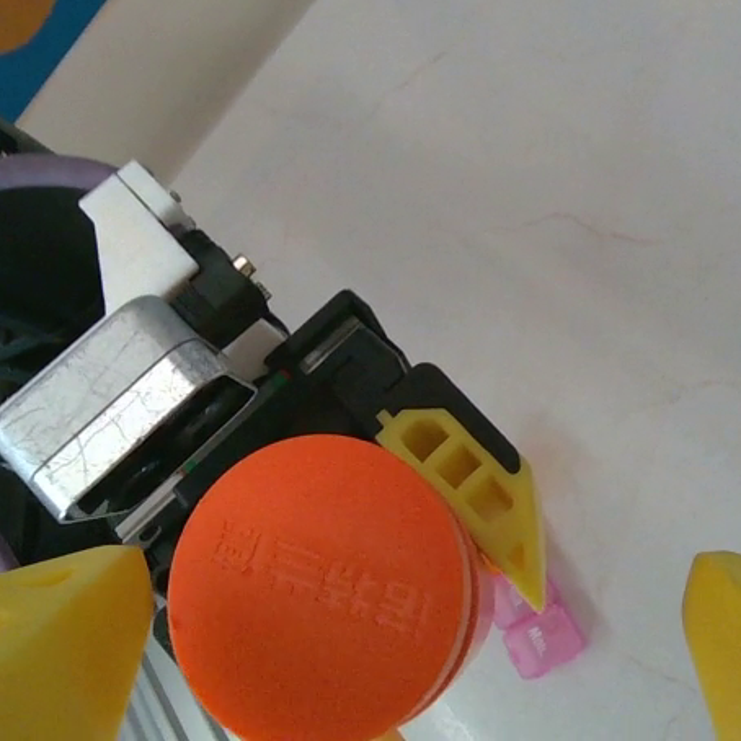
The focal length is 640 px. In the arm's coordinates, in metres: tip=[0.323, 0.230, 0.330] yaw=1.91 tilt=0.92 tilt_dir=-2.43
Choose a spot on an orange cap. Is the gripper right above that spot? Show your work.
Orange cap: pixel (325, 590)
Where the gripper would land: (428, 579)
Error right in the image ≈ -0.016 m
Error up in the image ≈ -0.002 m
Image right, in the arm's axes = (cos(yaw), sin(yaw)) = (cos(1.91), sin(1.91)) = (-0.333, 0.943)
Image up, in the arm's axes = (-sin(yaw), cos(yaw)) = (-0.943, -0.333)
Move = error right * image right + error up * image up = -0.016 * (-0.333, 0.943) + (-0.002) * (-0.943, -0.333) = (0.007, -0.014) m
Target = tip + move = (0.323, 0.230) + (0.007, -0.014) = (0.330, 0.216) m
Distance to move = sqrt(0.007^2 + (-0.014)^2) = 0.016 m
Lined up (within 0.02 m)? 0.016 < 0.02, so yes
